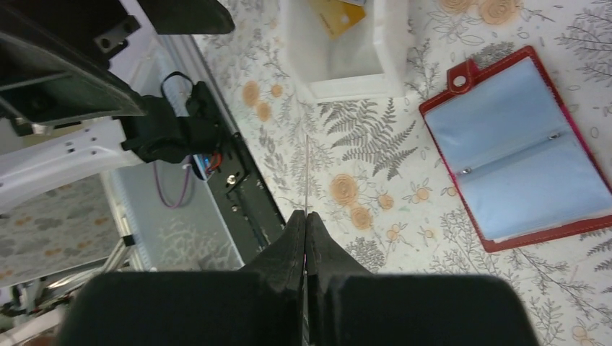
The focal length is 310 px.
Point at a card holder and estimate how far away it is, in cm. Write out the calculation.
Pixel: (532, 185)
Edges: (476, 66), (556, 238)
Span in the image = √((556 − 476)² + (238 − 66)²) = 190 px
Real span ≈ 16.4 cm
Distance from the camera = focal length × real span / span in the image = 310 × 16.4 / 190 = 26.8 cm
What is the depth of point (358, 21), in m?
0.348
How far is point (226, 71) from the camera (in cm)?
51.1
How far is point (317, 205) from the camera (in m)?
0.421
